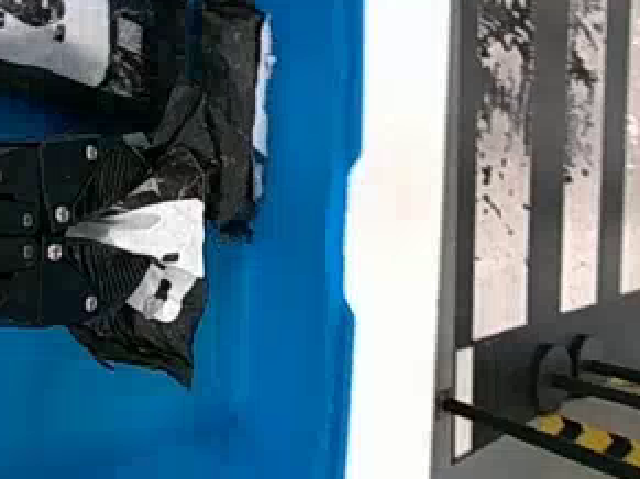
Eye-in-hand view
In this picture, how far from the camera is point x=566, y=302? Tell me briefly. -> About 234.6cm.
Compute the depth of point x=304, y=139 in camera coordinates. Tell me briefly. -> Depth: 27.7cm.
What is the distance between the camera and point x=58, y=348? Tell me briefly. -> About 24.3cm.
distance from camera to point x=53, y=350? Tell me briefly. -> Approximately 24.1cm.
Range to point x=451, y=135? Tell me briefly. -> Close to 170.0cm.
